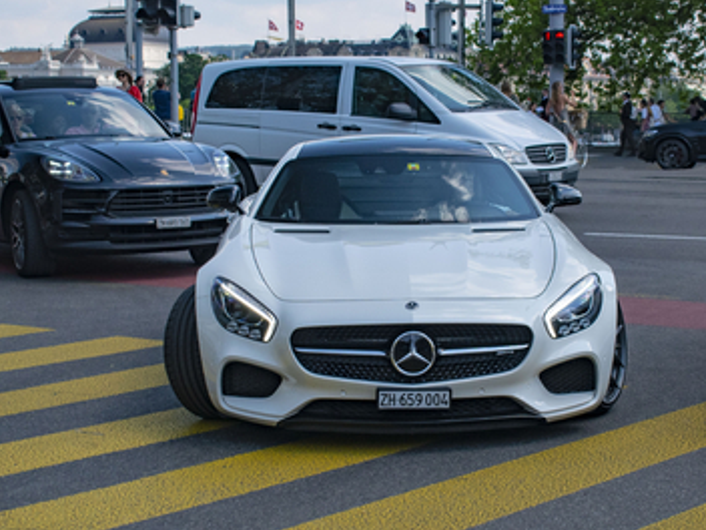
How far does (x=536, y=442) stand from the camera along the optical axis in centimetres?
568

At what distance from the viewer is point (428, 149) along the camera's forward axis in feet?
23.6

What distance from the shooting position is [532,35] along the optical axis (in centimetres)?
4352

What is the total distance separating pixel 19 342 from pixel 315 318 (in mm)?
3595

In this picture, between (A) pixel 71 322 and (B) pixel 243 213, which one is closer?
(B) pixel 243 213

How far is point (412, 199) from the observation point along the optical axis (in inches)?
269

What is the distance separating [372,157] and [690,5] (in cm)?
3141

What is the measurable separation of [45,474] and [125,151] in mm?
6569

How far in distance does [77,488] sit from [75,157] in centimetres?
657

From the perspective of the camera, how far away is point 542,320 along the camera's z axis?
216 inches

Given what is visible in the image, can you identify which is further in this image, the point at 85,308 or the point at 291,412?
the point at 85,308

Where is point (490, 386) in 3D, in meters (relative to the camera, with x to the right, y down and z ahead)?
(0.58, 0.51, 5.42)

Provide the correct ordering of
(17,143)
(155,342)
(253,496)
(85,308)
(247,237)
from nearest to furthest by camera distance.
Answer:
(253,496), (247,237), (155,342), (85,308), (17,143)

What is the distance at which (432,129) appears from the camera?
50.9ft

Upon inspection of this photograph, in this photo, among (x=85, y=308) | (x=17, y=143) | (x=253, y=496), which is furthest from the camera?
(x=17, y=143)

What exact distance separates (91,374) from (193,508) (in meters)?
2.70

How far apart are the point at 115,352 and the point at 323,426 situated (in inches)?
112

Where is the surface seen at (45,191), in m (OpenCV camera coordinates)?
(-2.62, -0.62, 11.16)

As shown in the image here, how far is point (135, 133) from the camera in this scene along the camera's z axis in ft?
41.0

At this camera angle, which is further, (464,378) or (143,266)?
(143,266)

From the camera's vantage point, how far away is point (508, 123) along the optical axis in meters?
15.8

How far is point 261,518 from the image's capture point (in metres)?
4.68

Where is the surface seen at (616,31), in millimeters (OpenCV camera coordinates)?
(7996, -7084, 38967)
